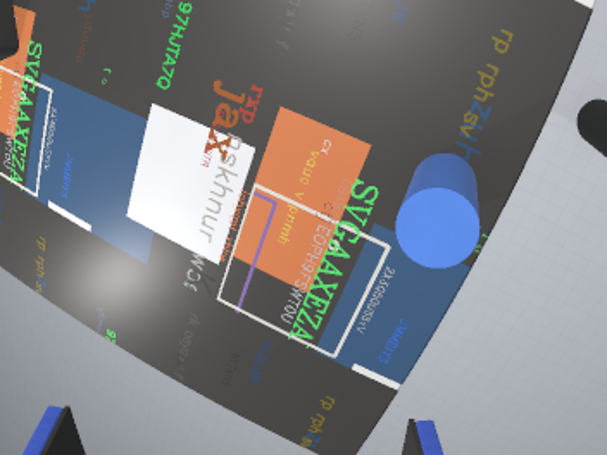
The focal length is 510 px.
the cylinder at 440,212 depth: 24.8 cm
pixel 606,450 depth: 108.2 cm
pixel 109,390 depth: 153.6 cm
